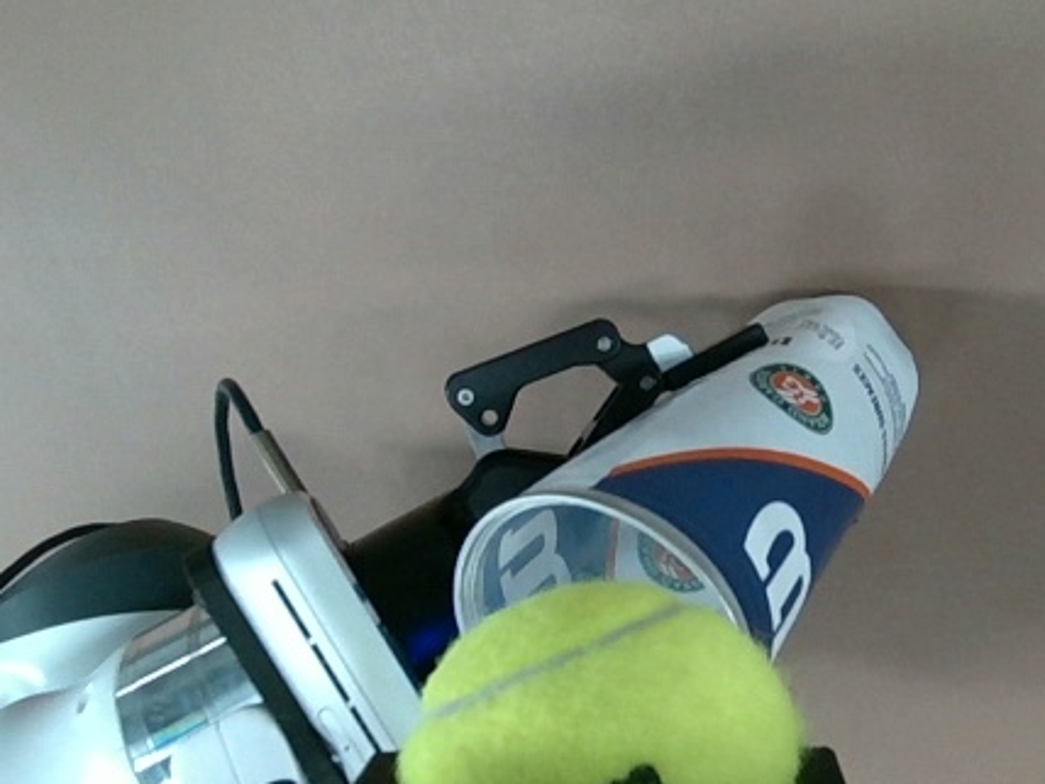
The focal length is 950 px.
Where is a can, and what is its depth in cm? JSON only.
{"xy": [726, 494], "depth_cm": 23.1}
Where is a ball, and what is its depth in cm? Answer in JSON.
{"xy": [601, 751], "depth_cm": 13.0}
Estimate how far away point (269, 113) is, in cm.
44.8
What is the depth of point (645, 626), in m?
0.144
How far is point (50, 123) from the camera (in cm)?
50.4
